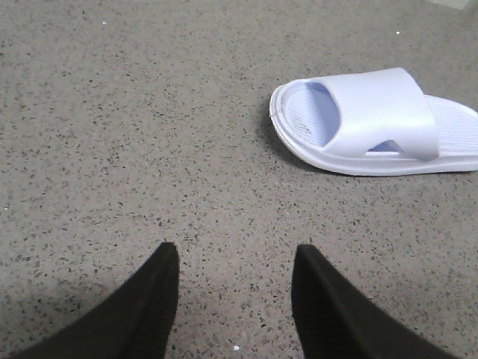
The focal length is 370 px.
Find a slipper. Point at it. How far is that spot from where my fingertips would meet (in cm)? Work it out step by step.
Where the fingertips would meet: at (238, 269), depth ≈ 11.6 cm
Slipper: at (369, 123), depth ≈ 28.0 cm
Ahead = object depth − fingertip depth = 28.0 − 11.6 = 16.4 cm
Right of the fingertips ≈ 9.9 cm
Down from the fingertips ≈ -6.4 cm
Straight-line distance = √(ahead² + right² + down²) = √(16.4² + 9.9² + (-6.4)²) = 20.2 cm
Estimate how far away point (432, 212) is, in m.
0.313
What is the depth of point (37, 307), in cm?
19.1
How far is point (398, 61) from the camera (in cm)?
44.2
